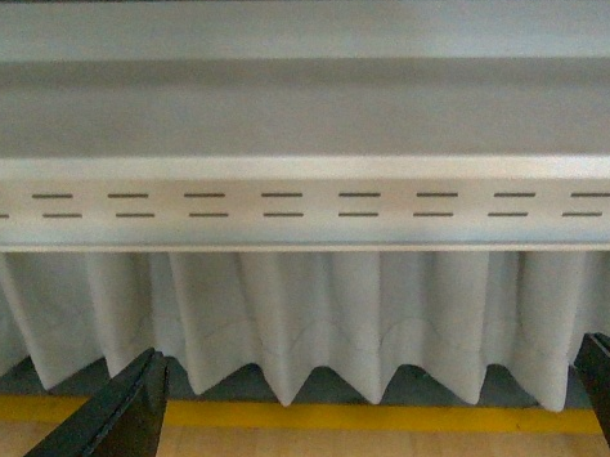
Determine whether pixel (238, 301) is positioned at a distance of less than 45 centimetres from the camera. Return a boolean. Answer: False
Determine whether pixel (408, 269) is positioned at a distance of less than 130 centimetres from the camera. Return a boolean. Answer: True
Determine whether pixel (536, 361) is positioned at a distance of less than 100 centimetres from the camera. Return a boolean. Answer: True
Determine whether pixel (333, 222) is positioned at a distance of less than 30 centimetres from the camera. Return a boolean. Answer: False
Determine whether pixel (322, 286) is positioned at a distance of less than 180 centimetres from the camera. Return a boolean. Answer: True
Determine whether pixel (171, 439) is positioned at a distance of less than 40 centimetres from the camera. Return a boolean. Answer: False
